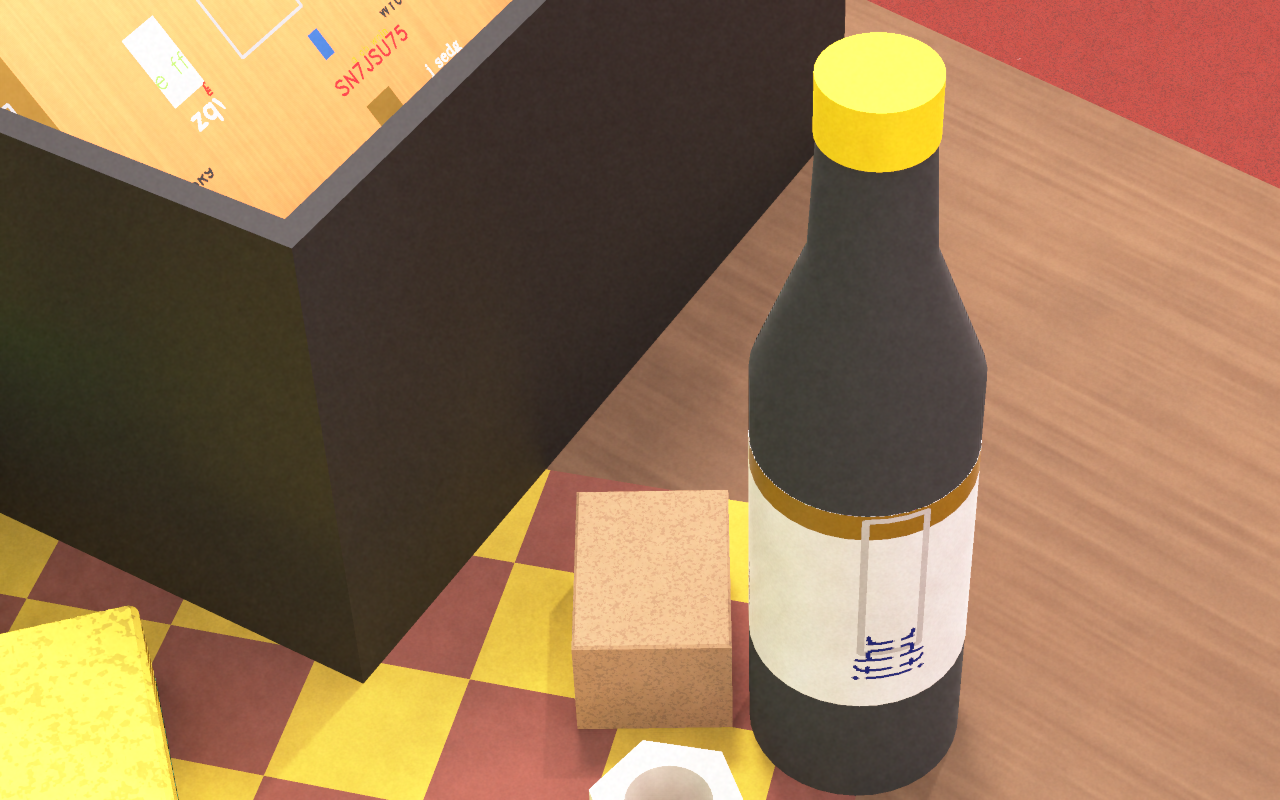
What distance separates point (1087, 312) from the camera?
87.7 cm

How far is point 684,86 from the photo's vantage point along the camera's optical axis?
0.823m

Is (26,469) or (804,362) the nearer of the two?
(804,362)

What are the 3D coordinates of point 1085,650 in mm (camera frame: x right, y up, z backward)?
(131, -74, -774)

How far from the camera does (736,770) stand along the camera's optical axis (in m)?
0.746

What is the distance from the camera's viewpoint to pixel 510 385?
2.588 ft

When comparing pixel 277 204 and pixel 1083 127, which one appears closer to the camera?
pixel 277 204

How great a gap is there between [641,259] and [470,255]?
0.373ft

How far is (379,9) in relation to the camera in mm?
851

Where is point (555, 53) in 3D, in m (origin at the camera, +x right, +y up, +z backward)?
(-0.024, 0.097, -0.740)

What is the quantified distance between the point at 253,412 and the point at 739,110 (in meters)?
0.230

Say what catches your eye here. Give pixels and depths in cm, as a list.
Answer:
- box (652, 610): 74.1 cm

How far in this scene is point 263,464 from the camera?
2.378 feet

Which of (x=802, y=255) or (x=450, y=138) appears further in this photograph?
(x=450, y=138)

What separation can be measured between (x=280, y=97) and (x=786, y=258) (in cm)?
18.7

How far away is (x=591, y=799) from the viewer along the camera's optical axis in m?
0.717

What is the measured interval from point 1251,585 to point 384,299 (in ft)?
0.914

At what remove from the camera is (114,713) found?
72.2 cm
